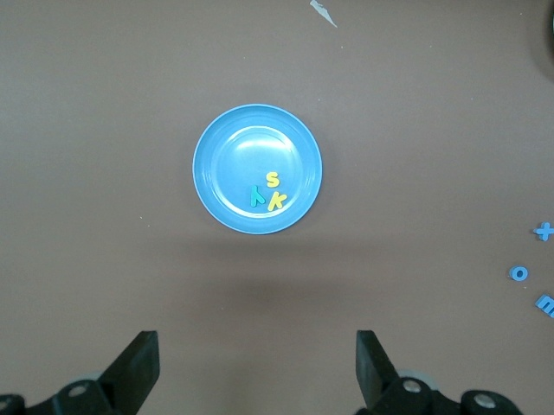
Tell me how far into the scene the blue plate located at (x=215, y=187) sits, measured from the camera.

about 52.9 centimetres

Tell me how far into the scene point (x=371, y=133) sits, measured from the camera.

about 52.4 centimetres

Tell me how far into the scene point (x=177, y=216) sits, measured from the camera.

about 54.7 centimetres

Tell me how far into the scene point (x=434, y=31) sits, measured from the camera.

about 50.3 centimetres

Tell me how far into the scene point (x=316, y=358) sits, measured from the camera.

about 57.3 centimetres

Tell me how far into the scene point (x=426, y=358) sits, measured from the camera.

about 56.9 centimetres

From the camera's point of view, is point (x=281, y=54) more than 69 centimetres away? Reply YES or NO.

NO

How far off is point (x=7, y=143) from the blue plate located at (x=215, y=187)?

about 34.7 centimetres

